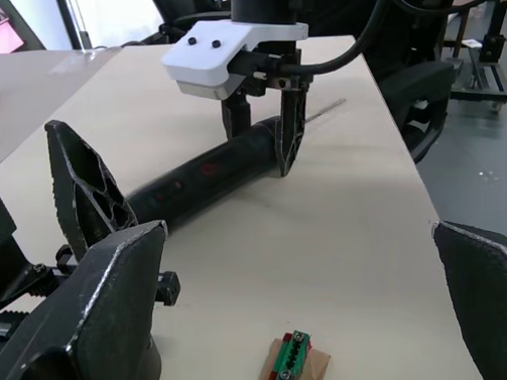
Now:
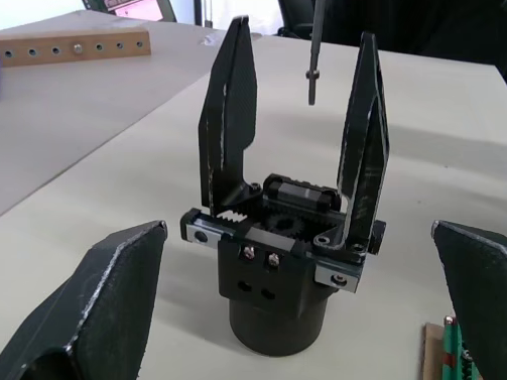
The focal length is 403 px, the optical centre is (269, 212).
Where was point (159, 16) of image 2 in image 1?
[18, 43]
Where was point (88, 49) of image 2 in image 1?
out of view
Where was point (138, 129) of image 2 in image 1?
out of view
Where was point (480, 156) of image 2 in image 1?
[333, 137]
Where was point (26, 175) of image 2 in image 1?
out of view
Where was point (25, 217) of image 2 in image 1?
out of view
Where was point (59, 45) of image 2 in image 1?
out of view
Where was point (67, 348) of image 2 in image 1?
on the gripper
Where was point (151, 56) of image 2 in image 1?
out of view
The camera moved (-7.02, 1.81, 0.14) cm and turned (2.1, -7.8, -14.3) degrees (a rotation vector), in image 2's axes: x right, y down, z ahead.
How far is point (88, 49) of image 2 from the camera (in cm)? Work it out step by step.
In image 1: out of view, so can't triangulate
Depth by eye ≈ 54.3 cm
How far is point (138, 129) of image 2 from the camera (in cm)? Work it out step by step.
In image 1: out of view, so can't triangulate
Depth by eye ≈ 39.0 cm
